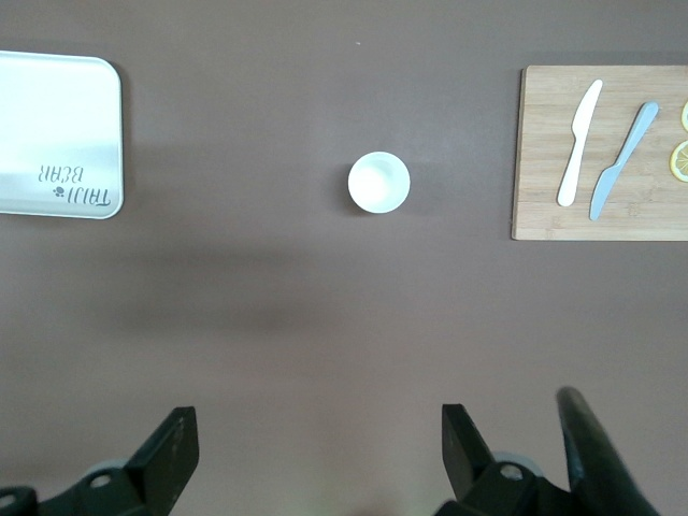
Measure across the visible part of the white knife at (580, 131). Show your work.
Real size ~ 17.0 cm
Opposite edges: (562, 206), (592, 82)
Size in the image = sqrt((592 - 562)**2 + (206 - 82)**2) = 128 px
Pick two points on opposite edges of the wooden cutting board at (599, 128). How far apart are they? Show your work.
Real size ~ 23.6 cm
Opposite edges: (599, 67), (599, 239)
Size in the image = 239 - 67 = 172 px
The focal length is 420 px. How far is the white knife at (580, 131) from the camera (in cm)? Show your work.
Depth = focal length * real size / size in the image = 420 * 17.0 / 128 = 55.8 cm
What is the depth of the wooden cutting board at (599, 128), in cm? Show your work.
Depth = focal length * real size / size in the image = 420 * 23.6 / 172 = 57.6 cm
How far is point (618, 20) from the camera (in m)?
0.562
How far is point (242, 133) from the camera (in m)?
0.589
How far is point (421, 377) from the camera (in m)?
0.644
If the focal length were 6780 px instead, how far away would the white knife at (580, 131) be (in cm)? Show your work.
Depth = focal length * real size / size in the image = 6780 * 17.0 / 128 = 900.5 cm
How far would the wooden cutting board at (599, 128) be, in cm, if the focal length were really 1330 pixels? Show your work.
Depth = focal length * real size / size in the image = 1330 * 23.6 / 172 = 182.5 cm
